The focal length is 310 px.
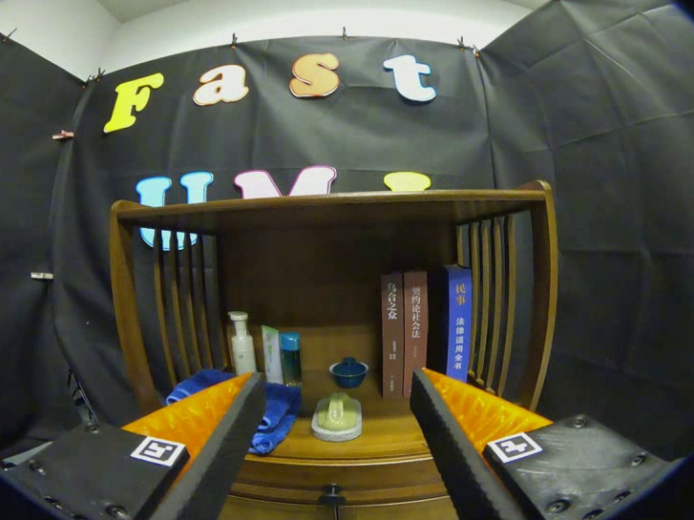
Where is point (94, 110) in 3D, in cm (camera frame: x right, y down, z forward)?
(-116.9, -78.6, 91.9)

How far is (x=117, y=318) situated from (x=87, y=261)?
36.97 inches

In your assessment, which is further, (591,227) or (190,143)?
(190,143)

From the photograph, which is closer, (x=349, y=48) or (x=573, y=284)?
(x=573, y=284)

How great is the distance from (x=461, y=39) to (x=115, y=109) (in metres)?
1.741

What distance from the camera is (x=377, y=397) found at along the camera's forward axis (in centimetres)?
51.9

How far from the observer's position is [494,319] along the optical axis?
463mm

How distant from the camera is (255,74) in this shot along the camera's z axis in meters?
1.035

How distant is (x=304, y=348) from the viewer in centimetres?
66.2

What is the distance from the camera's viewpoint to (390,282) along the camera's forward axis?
501 millimetres

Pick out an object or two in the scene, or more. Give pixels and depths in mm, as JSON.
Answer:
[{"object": "blue cloth", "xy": [277, 411], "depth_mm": 388}, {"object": "shut drawer", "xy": [335, 471], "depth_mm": 317}, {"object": "teacup", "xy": [347, 371], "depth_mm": 548}, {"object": "counter", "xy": [388, 442], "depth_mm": 372}]

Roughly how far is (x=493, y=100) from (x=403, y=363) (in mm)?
1267

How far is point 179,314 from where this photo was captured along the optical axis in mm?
468

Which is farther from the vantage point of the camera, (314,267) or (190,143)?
(190,143)

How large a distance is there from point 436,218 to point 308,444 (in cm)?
46.2

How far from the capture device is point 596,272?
26.89 inches

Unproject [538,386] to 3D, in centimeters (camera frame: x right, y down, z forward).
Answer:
(24.0, 18.4, 30.5)

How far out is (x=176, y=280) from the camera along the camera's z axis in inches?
18.12
